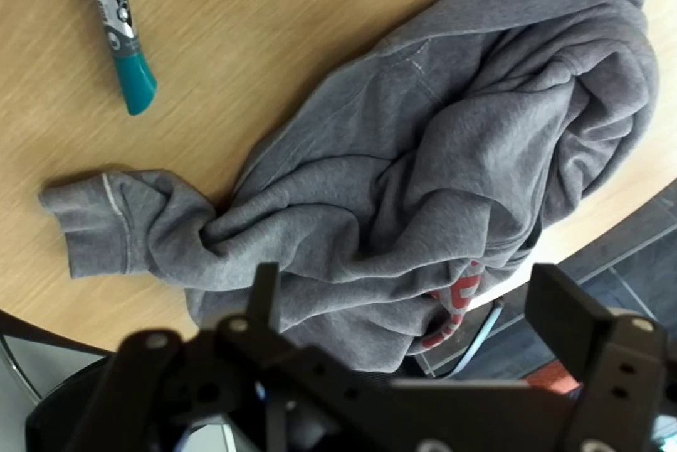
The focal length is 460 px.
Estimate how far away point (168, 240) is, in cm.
32.8
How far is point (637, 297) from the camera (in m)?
2.62
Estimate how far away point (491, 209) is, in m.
0.34
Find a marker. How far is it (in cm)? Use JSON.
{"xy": [127, 59], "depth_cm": 25.8}
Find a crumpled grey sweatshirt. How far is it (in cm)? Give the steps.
Pixel: (363, 189)
Edges: (186, 296), (657, 69)
Apparent size = √((657 - 186)² + (296 - 69)²) = 523 px
Physical size ≈ 40.0 cm
Distance from the camera = focal length × physical size / apparent size = 460 × 40.0 / 523 = 35.2 cm
